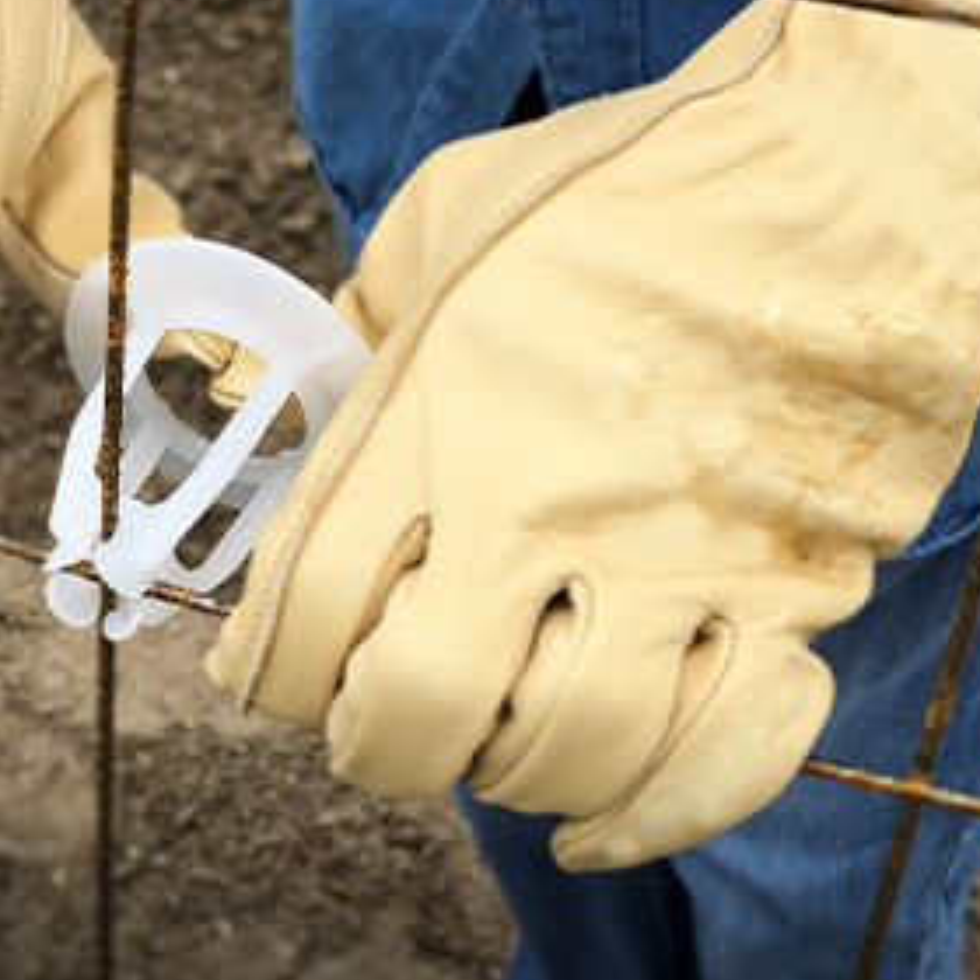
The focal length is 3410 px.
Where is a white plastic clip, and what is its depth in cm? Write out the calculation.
Location: (169, 439)
Endpoints: (89, 624), (264, 260)
Apparent size = sqrt((264 - 89)^2 + (624 - 260)^2) = 404 px
Real size: about 8.0 cm
Distance from the camera = focal length * real size / apparent size = 3410 * 8.0 / 404 = 67.5 cm
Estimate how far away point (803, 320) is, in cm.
62.5
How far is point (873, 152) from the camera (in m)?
0.625
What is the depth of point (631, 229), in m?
0.635
